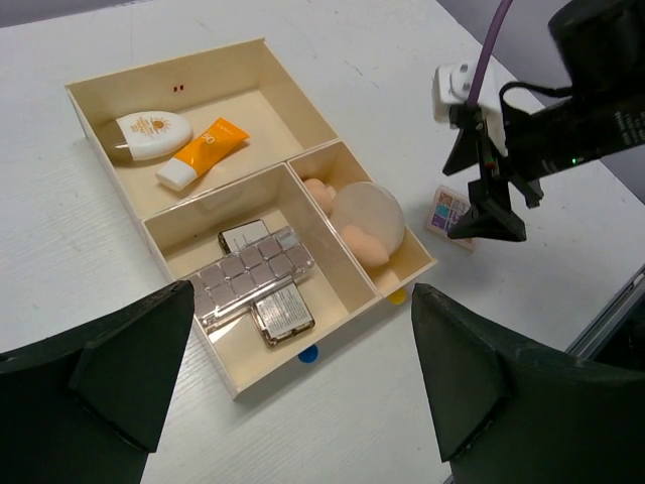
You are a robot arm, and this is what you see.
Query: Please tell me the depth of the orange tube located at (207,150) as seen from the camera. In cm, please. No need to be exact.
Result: 44 centimeters.
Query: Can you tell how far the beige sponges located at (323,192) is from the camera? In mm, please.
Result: 424 millimeters.
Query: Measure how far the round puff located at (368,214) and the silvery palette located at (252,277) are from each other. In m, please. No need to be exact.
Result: 0.13 meters.
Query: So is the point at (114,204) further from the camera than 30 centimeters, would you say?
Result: Yes.
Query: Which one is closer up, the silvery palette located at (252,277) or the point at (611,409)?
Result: The point at (611,409).
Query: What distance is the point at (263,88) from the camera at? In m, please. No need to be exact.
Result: 0.51 meters.
